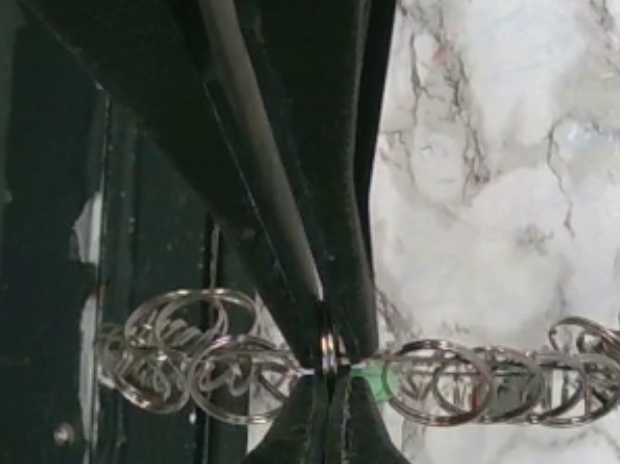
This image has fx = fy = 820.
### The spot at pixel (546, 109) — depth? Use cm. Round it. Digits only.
40

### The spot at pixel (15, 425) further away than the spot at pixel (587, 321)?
yes

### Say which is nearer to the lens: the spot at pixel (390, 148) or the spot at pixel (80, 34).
spot at pixel (80, 34)

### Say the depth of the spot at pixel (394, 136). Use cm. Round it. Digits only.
42

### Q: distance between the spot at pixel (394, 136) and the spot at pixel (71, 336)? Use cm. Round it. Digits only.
21

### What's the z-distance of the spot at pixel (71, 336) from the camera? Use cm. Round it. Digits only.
45

